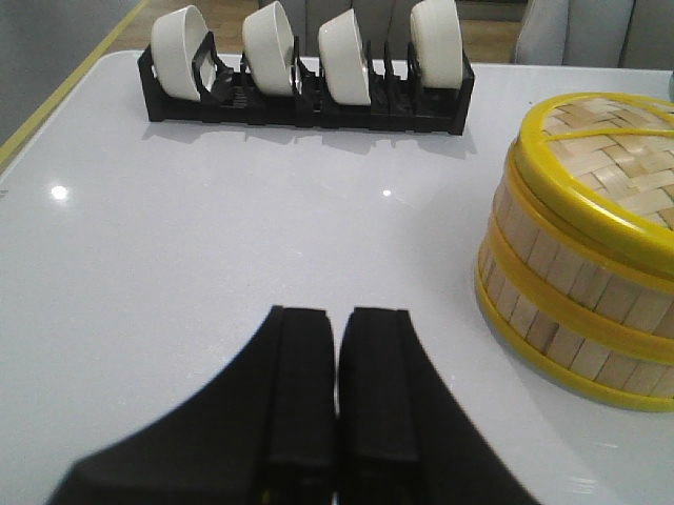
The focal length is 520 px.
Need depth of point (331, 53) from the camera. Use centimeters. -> 61.7 cm.
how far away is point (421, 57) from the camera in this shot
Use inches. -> I'd estimate 24.8 in.
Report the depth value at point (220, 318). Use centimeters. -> That's 42.3 cm.
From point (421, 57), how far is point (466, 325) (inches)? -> Around 13.9 in, point to point.
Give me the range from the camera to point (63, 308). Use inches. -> 16.6 in.
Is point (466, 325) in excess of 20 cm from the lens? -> yes
